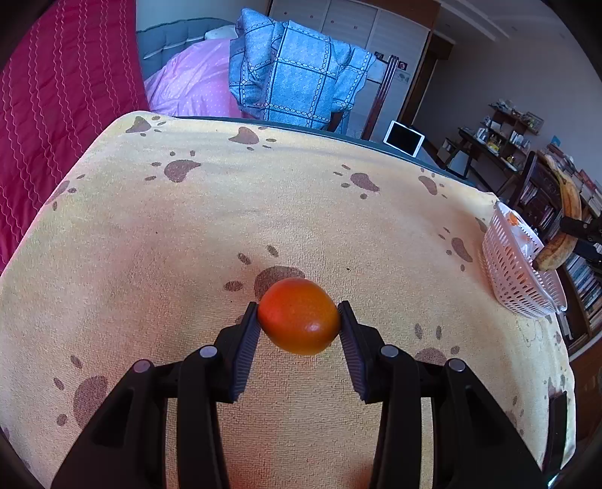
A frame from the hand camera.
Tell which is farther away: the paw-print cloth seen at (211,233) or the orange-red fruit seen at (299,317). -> The paw-print cloth is the farther one.
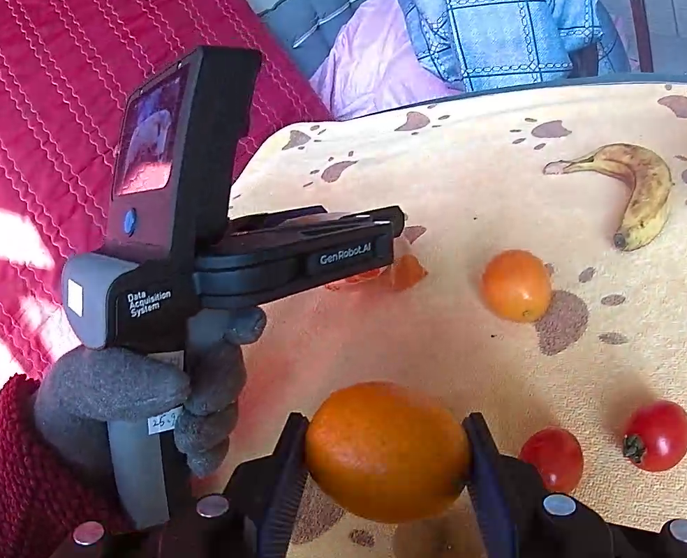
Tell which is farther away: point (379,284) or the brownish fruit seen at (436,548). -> Point (379,284) is the farther one.
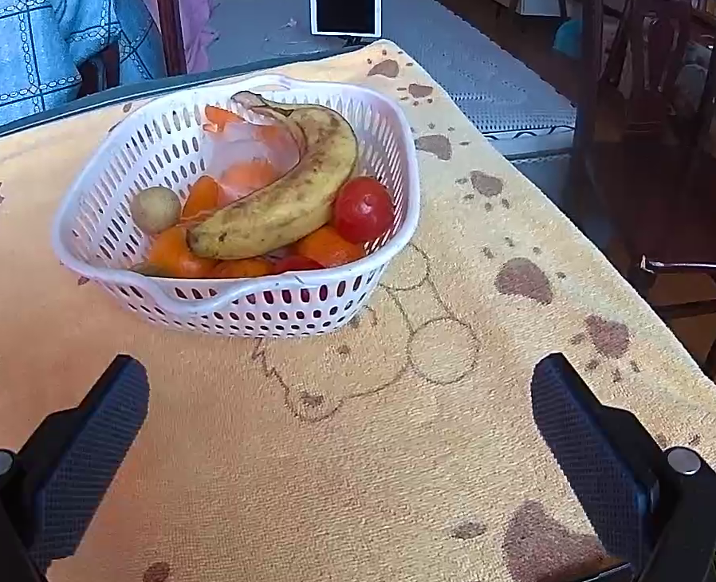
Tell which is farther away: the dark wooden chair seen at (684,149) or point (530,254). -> The dark wooden chair seen at (684,149) is the farther one.
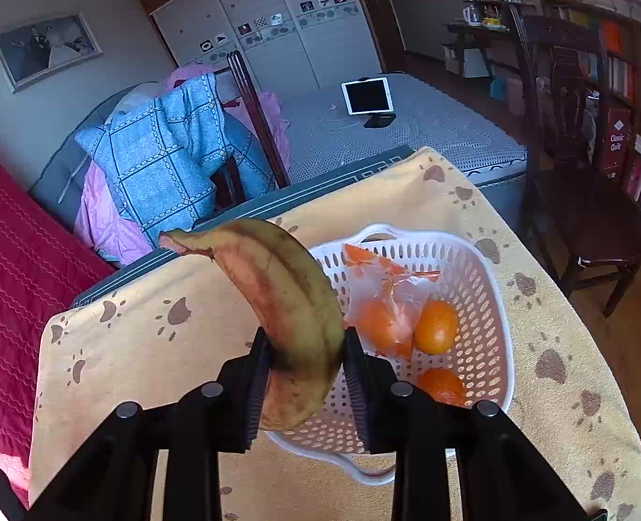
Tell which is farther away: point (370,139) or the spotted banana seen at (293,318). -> Point (370,139) is the farther one.
